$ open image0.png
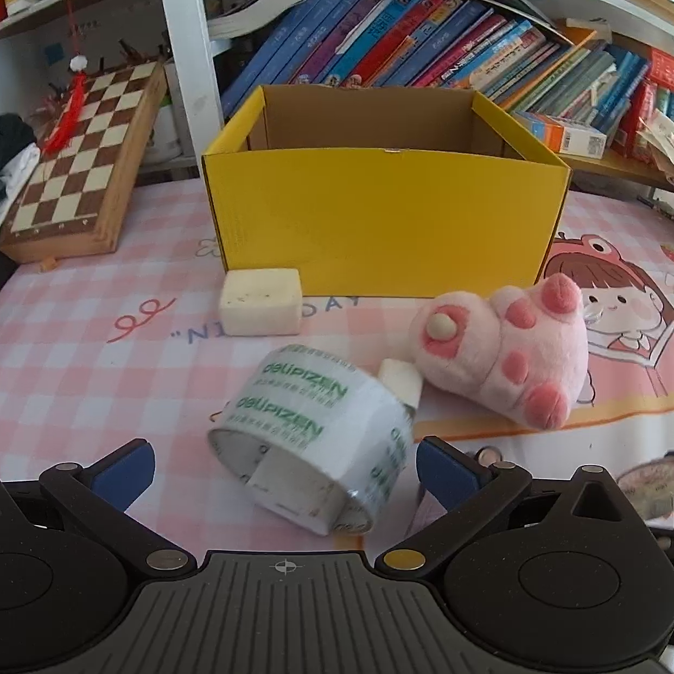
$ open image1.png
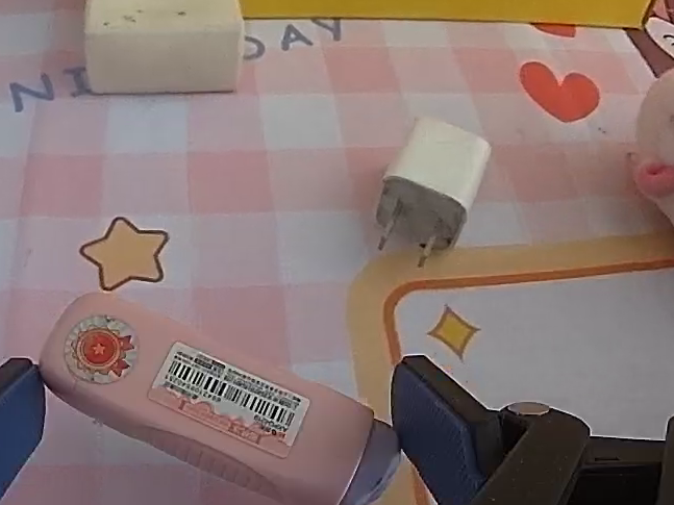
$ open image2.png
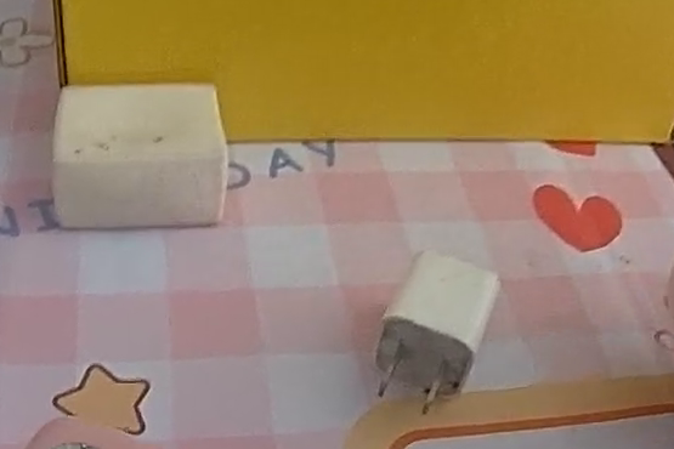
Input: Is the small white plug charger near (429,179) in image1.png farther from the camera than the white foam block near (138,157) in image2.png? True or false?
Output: false
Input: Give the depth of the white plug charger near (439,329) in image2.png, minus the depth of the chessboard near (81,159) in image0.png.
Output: -0.137 meters
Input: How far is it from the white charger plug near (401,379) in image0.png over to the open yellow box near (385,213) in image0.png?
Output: approx. 0.107 meters
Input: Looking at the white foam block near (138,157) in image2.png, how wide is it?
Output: approx. 0.053 meters
